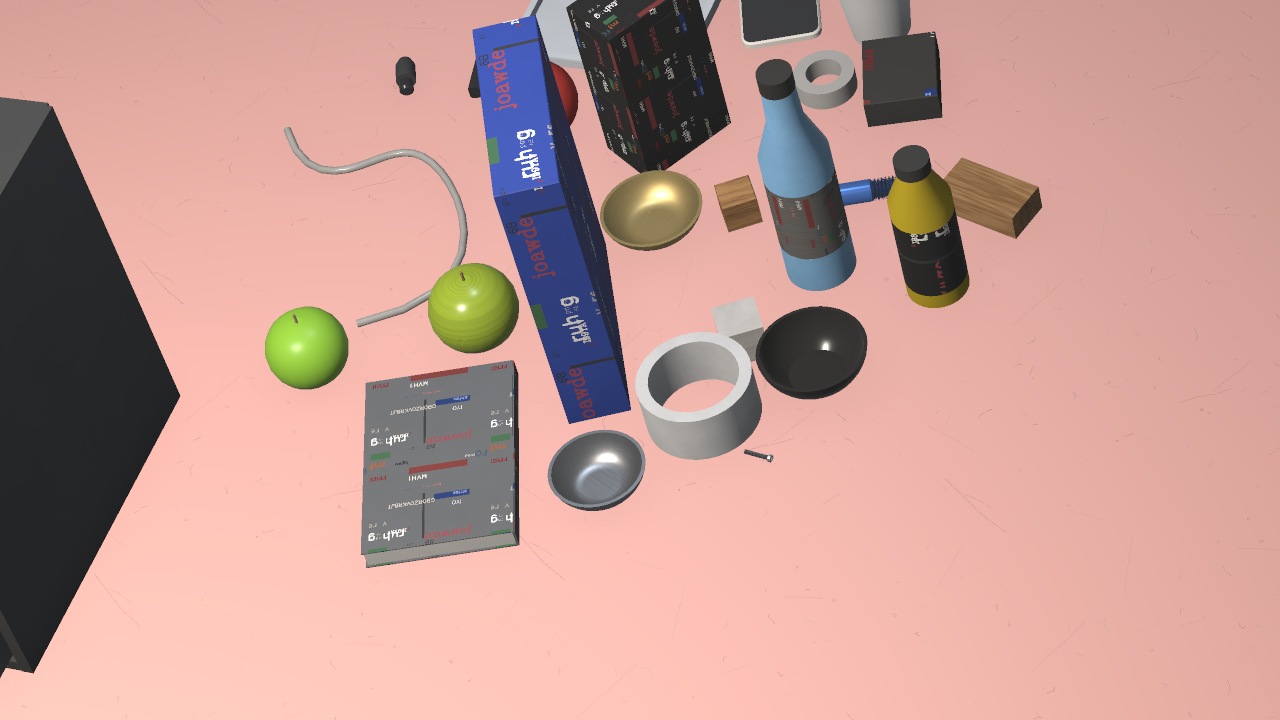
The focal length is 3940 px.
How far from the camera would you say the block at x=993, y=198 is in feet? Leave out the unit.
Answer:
10.9
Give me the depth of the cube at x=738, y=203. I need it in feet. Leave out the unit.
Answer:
11.0
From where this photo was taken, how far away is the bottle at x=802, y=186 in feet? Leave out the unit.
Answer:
10.6
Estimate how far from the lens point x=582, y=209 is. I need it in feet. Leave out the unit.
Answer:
10.6
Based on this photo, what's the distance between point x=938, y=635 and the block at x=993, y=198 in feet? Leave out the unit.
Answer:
1.4
